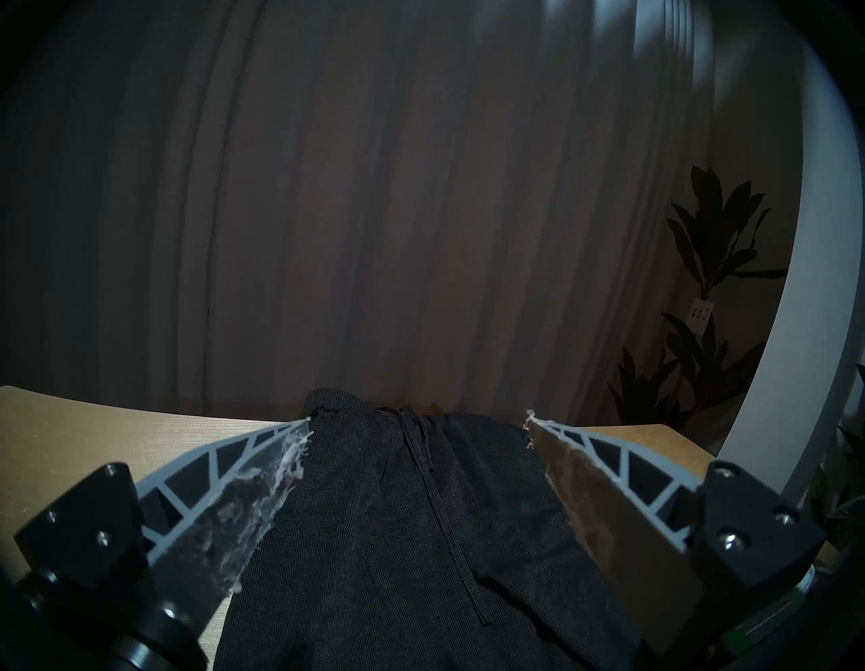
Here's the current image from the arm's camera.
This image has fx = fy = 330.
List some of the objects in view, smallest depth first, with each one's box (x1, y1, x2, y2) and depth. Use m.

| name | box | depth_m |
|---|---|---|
| gray curtain | [0, 0, 713, 423] | 0.868 |
| green leafy plant | [667, 166, 787, 300] | 1.043 |
| white tag | [686, 299, 714, 336] | 1.074 |
| green leafy plant | [663, 313, 765, 422] | 1.100 |
| green leafy plant | [608, 347, 685, 426] | 1.222 |

